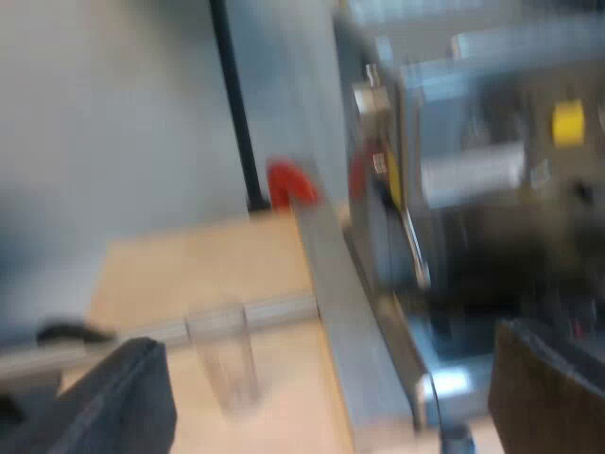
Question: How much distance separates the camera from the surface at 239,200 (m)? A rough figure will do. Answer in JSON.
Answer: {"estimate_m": 1.17}

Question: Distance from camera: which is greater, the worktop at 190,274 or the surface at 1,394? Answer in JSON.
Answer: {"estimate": "worktop at 190,274"}

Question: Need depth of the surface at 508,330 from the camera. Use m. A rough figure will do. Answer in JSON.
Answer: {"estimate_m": 0.11}

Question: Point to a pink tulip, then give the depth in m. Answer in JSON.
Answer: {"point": null, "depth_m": null}

